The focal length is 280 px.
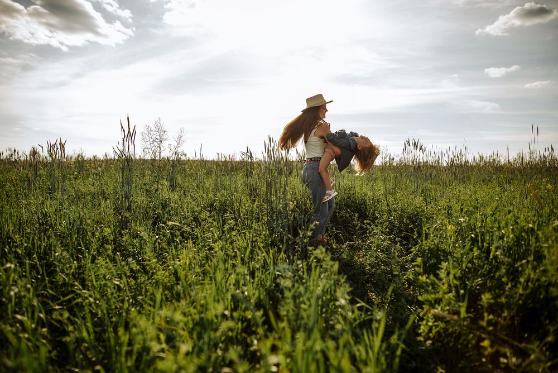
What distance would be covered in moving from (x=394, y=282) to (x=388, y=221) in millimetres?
1550

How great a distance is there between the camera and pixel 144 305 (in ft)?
6.45

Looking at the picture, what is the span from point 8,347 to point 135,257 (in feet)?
4.42

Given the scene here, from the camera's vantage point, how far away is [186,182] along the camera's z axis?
18.1 feet

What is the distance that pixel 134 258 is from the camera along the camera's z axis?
9.11 ft

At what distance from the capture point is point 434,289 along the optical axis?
228cm

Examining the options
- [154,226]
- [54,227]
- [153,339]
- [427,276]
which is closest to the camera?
[153,339]

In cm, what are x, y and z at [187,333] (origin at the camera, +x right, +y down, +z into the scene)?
(-50, 81, 155)

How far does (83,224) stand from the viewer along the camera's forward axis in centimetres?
317

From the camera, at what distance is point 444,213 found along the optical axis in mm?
3451

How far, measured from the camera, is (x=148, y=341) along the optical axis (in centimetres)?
137

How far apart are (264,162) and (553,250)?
105 inches

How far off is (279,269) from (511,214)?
2.28 meters

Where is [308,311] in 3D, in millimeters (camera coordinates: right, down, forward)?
(166, 710, 1603)

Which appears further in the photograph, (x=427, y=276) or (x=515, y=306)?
(x=427, y=276)

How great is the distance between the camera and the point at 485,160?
8922 millimetres

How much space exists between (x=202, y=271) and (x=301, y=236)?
947 mm

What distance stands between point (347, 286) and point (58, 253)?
2.38m

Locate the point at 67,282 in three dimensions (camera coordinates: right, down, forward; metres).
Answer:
(-1.70, 0.77, 2.28)

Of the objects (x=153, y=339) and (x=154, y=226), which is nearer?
(x=153, y=339)

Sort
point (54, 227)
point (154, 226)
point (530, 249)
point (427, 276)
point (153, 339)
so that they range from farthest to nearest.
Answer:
point (154, 226) > point (54, 227) > point (427, 276) > point (530, 249) > point (153, 339)

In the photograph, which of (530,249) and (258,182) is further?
(258,182)

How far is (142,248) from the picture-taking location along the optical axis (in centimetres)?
291
